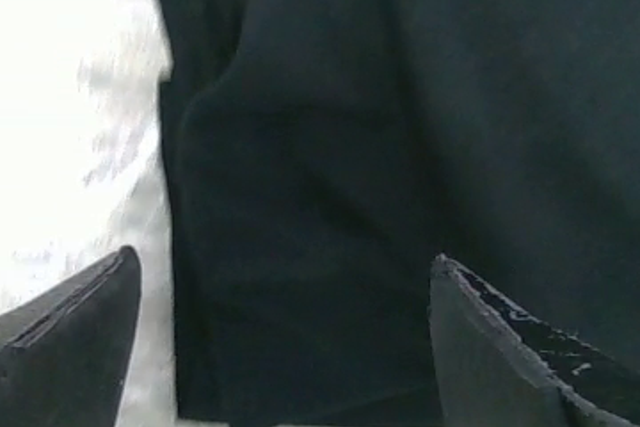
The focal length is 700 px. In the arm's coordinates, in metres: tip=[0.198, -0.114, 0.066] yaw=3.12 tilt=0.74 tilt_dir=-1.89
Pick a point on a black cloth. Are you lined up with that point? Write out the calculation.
Black cloth: at (516, 16)
Spot straight below the gripper: (248, 223)
Offset right in the image ≈ 0.065 m
Offset up in the image ≈ 0.055 m
Image right, in the arm's axes = (cos(yaw), sin(yaw)) = (cos(3.12), sin(3.12)) = (-1.000, 0.022)
Image up, in the arm's axes = (-sin(yaw), cos(yaw)) = (-0.022, -1.000)
Move = offset right × image right + offset up × image up = 0.065 × (-1.000, 0.022) + 0.055 × (-0.022, -1.000) = (-0.066, -0.054) m
New position = tip + move = (0.198, -0.114) + (-0.066, -0.054) = (0.132, -0.168) m
Length of the move = √((-0.066)² + (-0.054)²) = 0.085 m
Lined up (within 0.02 m)? 0.085 ≥ 0.02, so no
